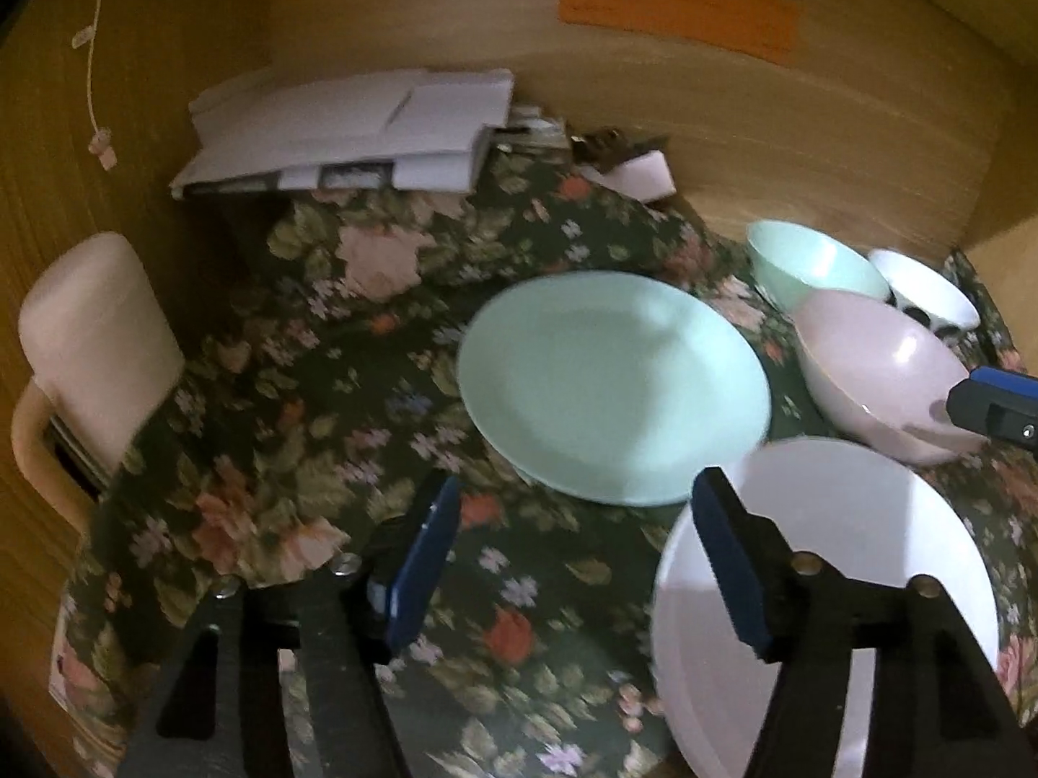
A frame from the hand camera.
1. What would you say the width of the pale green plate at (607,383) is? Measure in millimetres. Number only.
177
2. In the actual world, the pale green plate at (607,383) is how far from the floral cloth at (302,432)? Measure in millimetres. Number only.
177
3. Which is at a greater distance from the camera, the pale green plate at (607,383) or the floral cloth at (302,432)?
pale green plate
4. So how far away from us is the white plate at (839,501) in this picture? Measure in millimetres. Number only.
187
